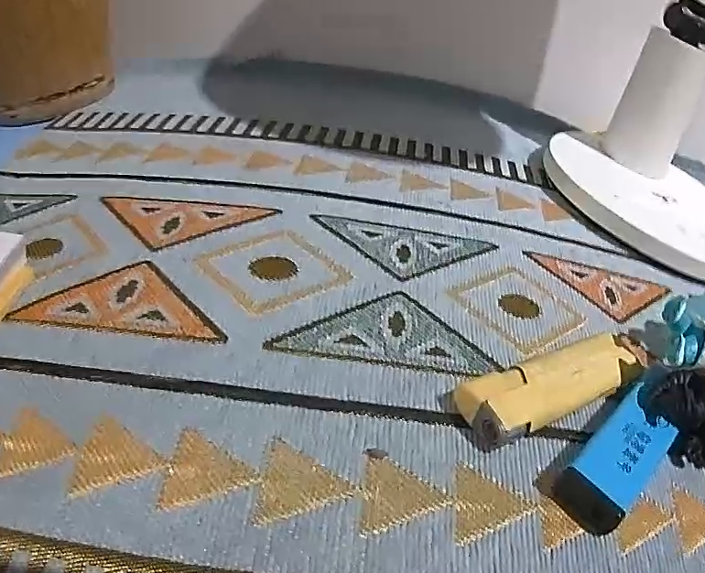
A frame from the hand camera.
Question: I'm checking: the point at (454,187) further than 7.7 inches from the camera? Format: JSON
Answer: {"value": true}

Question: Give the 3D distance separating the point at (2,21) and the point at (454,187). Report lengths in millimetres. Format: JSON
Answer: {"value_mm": 297}

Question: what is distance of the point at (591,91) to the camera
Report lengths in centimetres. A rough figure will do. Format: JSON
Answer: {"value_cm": 39}

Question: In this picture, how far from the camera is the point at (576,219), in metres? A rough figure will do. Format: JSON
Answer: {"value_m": 0.30}

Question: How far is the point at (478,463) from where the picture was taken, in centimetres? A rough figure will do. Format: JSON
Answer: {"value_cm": 16}

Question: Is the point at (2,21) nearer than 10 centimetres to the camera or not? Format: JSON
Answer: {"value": false}

